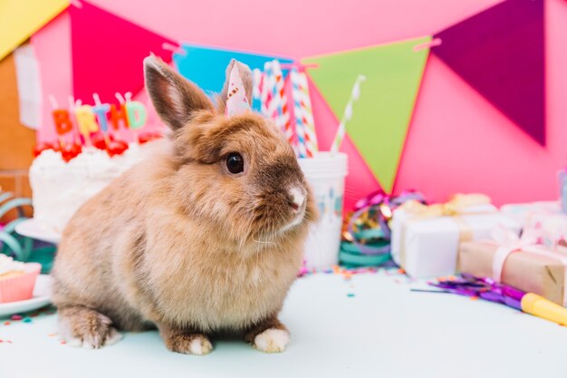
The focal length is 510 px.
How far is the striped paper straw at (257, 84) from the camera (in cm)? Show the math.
Edge pixels: (257, 68), (257, 98)
Actual size: about 3.7 cm
Size in pixels = 98 - 68 = 30 px
Depth = focal length * actual size / size in pixels = 510 * 3.7 / 30 = 62.9 cm
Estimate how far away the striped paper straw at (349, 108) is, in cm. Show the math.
Edge pixels: (362, 74), (333, 153)
Actual size: about 10.7 cm
Size in pixels = sqrt((362 - 333)^2 + (153 - 74)^2) = 84 px
Depth = focal length * actual size / size in pixels = 510 * 10.7 / 84 = 65.0 cm
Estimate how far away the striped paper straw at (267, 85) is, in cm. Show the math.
Edge pixels: (268, 61), (266, 116)
Actual size: about 6.8 cm
Size in pixels = sqrt((268 - 266)^2 + (116 - 61)^2) = 55 px
Depth = focal length * actual size / size in pixels = 510 * 6.8 / 55 = 63.1 cm
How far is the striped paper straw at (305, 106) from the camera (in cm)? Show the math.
Edge pixels: (295, 66), (309, 157)
Actual size: about 12.1 cm
Size in pixels = sqrt((309 - 295)^2 + (157 - 66)^2) = 92 px
Depth = focal length * actual size / size in pixels = 510 * 12.1 / 92 = 67.1 cm
